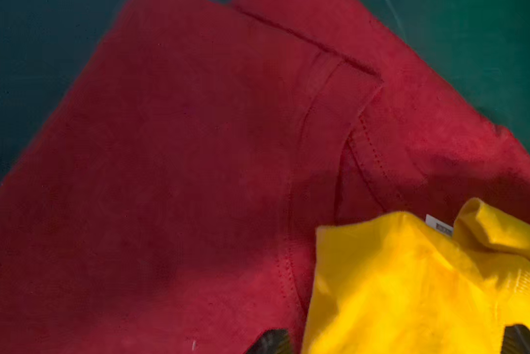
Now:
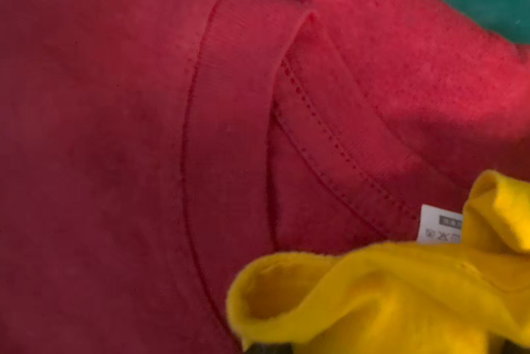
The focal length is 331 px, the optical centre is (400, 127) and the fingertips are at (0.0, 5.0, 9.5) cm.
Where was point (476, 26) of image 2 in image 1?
[473, 110]
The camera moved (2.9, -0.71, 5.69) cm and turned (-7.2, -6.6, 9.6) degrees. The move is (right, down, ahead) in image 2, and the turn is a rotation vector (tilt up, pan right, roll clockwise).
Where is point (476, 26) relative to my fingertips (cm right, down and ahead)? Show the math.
Same point in image 1: (473, 110)
Lens distortion: small
With the camera's turn undone = (473, 110) rotated by (7.2, 6.6, -9.6) degrees = (508, 51)
Shift in x = 508 - 476 = 32 px
Pixels from centre = 508 - 400 = 108 px
Depth = (focal length * move right - pixels from centre * move ahead) / shift = (331 * 2.9 - 108 * 5.69) / 32 = (959.9 - 614.52) / 32 = 345.38 / 32 = 10.8 cm
Right of the camera ≈ 2.5 cm
Down from the camera ≈ -3.1 cm
From the fingertips = (right, down, depth) - fingertips = (2.5, -3.1, 10.8) - (0.0, 5.0, 9.5) = (2.5, -8.1, 1.3) cm
Between the fingers? no
